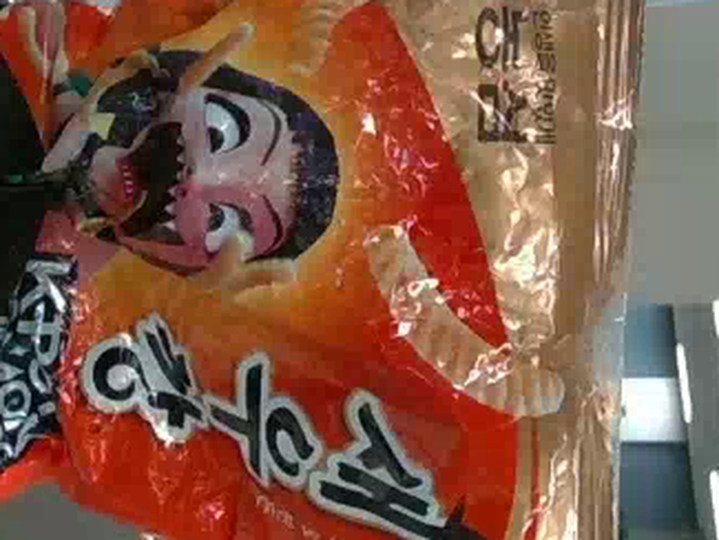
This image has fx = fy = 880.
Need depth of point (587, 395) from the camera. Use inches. 6 in
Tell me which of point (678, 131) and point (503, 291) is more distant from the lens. Point (678, 131)
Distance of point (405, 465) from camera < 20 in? Yes
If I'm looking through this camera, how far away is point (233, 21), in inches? 6 in
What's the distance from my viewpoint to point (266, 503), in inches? 7 in
